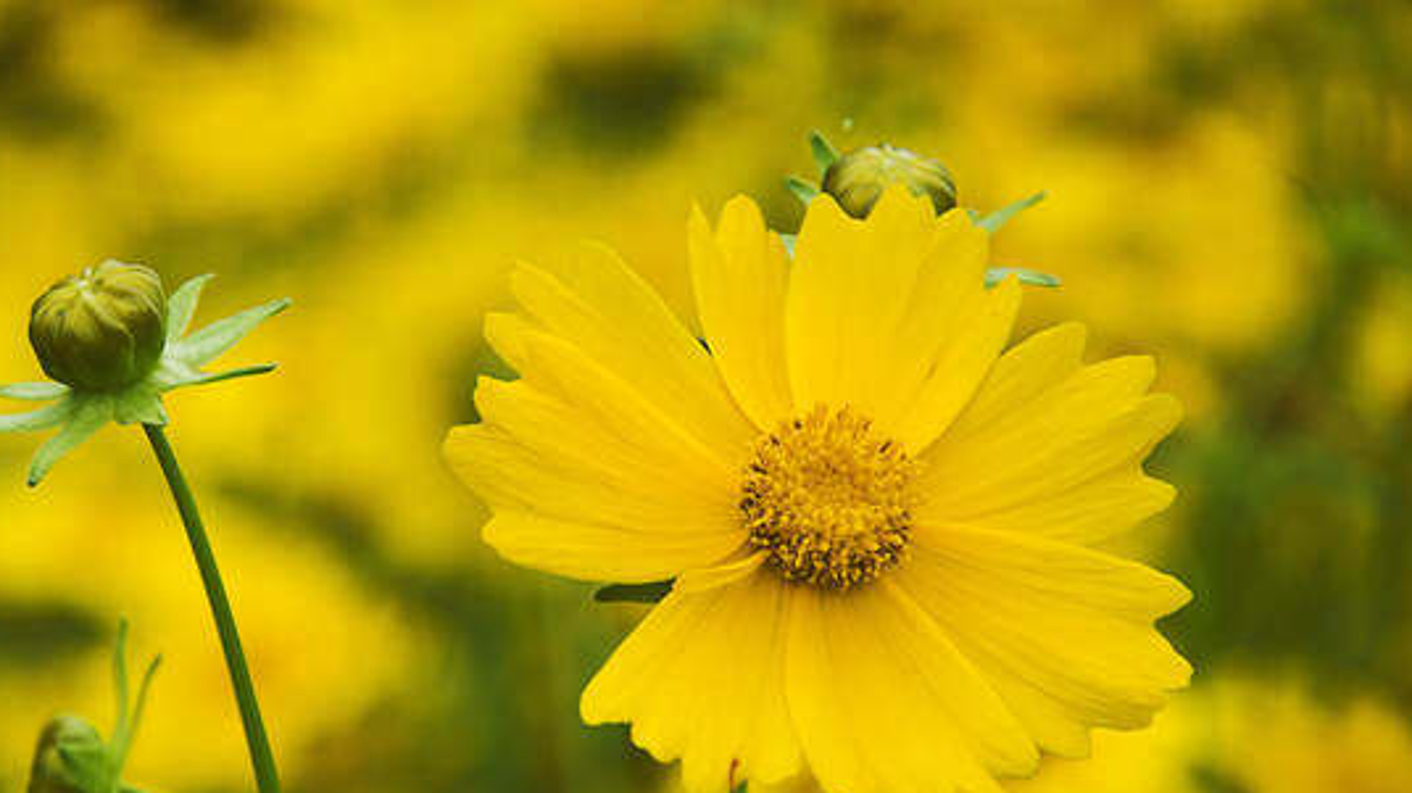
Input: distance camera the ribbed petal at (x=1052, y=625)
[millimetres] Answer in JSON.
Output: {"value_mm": 207}
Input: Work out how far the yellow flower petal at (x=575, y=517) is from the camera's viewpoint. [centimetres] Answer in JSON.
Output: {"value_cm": 20.5}
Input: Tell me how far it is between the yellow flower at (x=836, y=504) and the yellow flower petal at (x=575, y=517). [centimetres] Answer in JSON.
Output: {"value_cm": 2.0}
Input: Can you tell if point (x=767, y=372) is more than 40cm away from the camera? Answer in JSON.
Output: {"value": false}
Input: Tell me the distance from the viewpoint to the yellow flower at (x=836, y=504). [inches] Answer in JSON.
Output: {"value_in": 8.3}
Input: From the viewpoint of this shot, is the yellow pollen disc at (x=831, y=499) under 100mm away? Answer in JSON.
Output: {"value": false}
